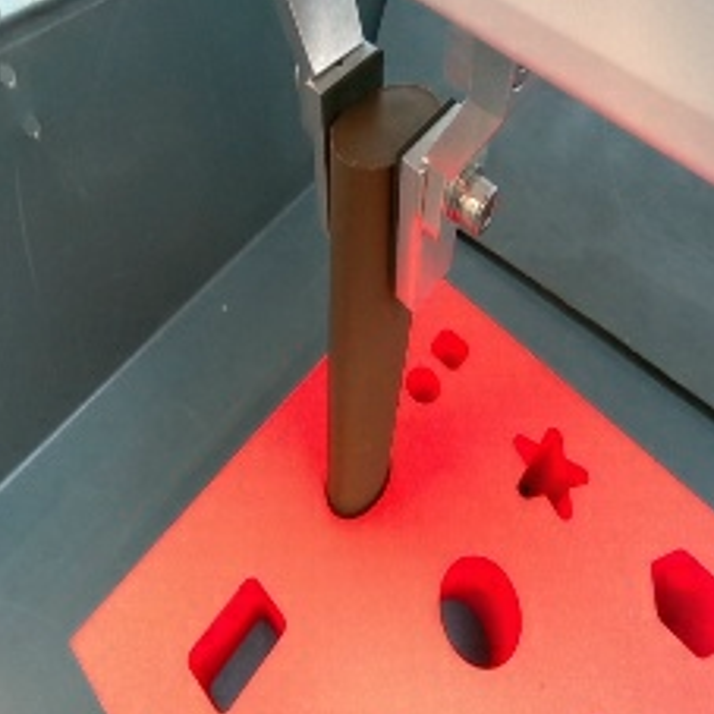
Give the 3D distance separating the spot at (177, 294) and the spot at (589, 504).
[A] 0.403 m
[B] 0.268 m
[C] 0.179 m
=> B
I'd like the distance from the camera to the spot at (589, 504).
[A] 0.140 m
[B] 0.235 m
=> B
Length of the straight line joining the spot at (363, 596) and the spot at (246, 89)?
[A] 0.154 m
[B] 0.258 m
[C] 0.434 m
=> B
camera to the spot at (394, 649) distance pls
[A] 0.200 m
[B] 0.069 m
[C] 0.117 m
[D] 0.341 m
=> A
